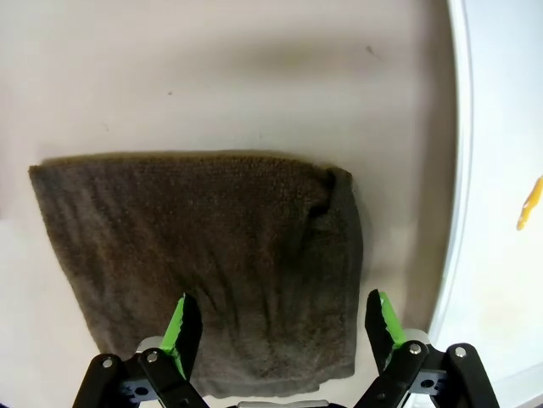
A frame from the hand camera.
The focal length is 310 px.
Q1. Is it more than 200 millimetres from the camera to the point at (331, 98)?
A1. No

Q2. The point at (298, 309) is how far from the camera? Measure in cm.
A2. It's 15.1 centimetres away.

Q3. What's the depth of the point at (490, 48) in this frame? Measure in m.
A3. Estimated at 0.104 metres.

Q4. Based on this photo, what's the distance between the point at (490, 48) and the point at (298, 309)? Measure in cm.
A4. I'd say 16.3 centimetres.

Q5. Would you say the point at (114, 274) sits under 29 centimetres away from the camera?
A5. Yes

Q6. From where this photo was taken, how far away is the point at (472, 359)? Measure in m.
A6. Looks like 0.073 metres.

